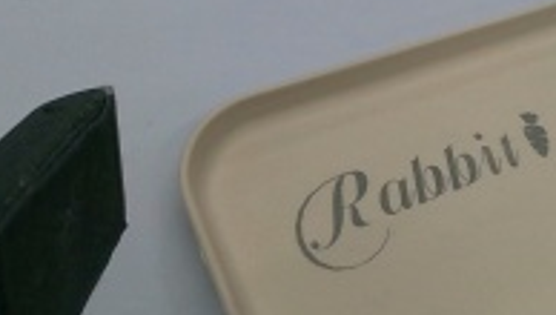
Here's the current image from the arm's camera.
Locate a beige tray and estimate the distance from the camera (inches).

column 502, row 264, 7.6 inches

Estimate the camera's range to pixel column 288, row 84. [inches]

Seen from the camera, pixel column 288, row 84 lies at a depth of 8.8 inches.

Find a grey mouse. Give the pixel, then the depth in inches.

This photo doesn't show any grey mouse.

